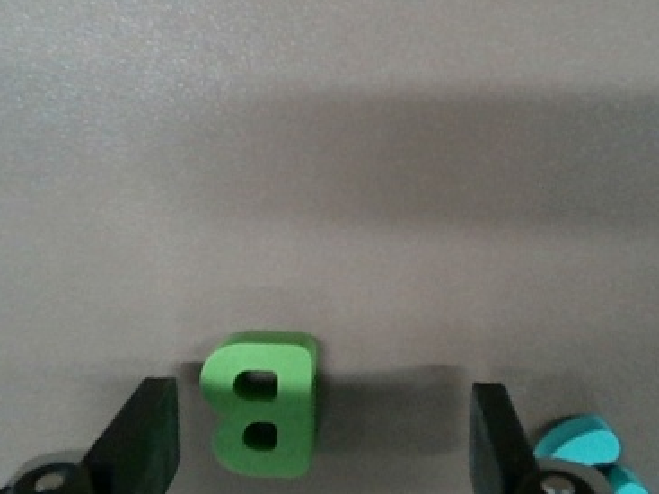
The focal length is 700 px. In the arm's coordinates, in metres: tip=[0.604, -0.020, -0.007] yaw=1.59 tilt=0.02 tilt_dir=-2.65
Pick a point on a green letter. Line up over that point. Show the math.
Green letter: pixel (259, 376)
Spot straight below the gripper: (322, 430)
Offset right in the picture ≈ -0.014 m
Offset up in the picture ≈ 0.015 m
Picture right, in the arm's axes = (cos(yaw), sin(yaw)) = (cos(1.59), sin(1.59)) = (-0.019, 1.000)
Picture up, in the arm's axes = (-sin(yaw), cos(yaw)) = (-1.000, -0.019)
Move = offset right * picture right + offset up * picture up = -0.014 * (-0.019, 1.000) + 0.015 * (-1.000, -0.019) = (-0.015, -0.014) m
Target = tip + move = (0.604, -0.020) + (-0.015, -0.014) = (0.589, -0.034) m
Length of the move = sqrt((-0.015)^2 + (-0.014)^2) = 0.021 m
Lined up before moving (within 0.02 m)? 0.021 >= 0.02, so no
